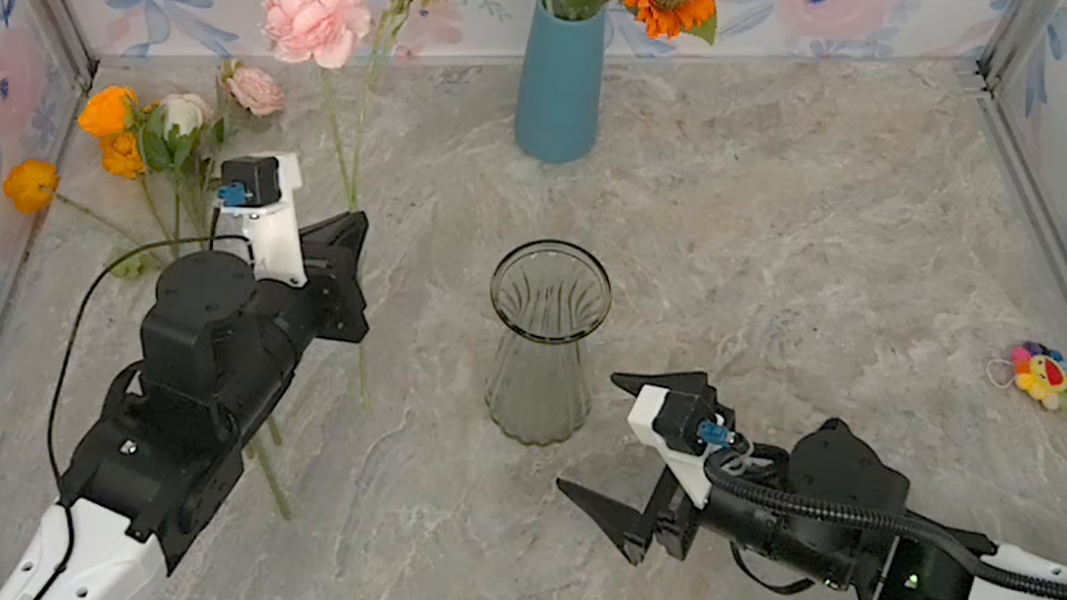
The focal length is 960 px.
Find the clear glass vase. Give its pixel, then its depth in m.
(539, 371), 0.909 m
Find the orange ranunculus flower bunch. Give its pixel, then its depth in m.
(108, 116), 1.116 m
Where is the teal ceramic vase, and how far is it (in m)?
(559, 85), 1.090 m
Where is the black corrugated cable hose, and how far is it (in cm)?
(944, 536), 52.0 cm
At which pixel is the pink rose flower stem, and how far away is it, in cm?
(268, 98), 114.7 cm
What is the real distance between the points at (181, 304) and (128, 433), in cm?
9.2
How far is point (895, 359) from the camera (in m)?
0.98
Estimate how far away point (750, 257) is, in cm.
105.7
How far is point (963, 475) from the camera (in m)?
0.90
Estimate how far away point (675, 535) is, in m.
0.66
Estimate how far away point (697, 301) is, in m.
1.02
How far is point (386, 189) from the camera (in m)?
1.11
